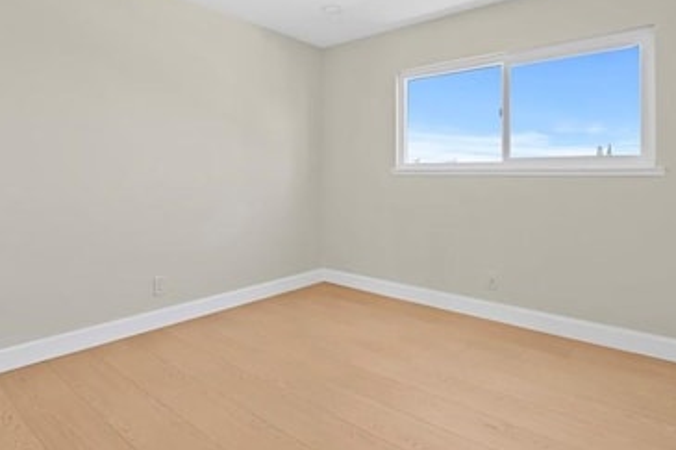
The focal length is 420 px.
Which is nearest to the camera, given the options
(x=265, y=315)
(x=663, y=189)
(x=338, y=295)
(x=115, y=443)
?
(x=115, y=443)

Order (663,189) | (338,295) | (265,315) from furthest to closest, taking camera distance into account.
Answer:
(338,295)
(265,315)
(663,189)

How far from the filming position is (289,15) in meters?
3.37

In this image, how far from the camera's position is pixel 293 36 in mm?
3889

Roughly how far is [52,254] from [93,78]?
1115 mm

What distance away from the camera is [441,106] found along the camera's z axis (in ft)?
12.1

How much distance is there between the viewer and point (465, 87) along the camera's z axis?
11.6 feet

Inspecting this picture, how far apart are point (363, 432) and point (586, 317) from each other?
74.9 inches

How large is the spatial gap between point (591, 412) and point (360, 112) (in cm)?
293

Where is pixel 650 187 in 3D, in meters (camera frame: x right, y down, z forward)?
(1.90, -0.25, 2.70)

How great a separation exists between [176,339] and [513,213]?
256 cm

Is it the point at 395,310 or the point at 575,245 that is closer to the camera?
the point at 575,245

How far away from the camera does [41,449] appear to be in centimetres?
167

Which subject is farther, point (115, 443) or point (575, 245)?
point (575, 245)

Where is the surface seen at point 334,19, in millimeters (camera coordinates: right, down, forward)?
(-44, -1766, 3462)

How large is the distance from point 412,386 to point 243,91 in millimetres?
2594

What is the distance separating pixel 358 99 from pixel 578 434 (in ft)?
10.2

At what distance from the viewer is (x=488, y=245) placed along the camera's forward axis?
3367 millimetres

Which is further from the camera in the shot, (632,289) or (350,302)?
(350,302)

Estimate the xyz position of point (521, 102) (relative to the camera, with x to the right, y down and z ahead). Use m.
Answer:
(1.36, -0.94, 3.21)

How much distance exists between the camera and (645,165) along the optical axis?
8.96 ft

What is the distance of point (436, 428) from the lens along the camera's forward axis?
193 cm

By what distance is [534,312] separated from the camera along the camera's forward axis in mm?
3177
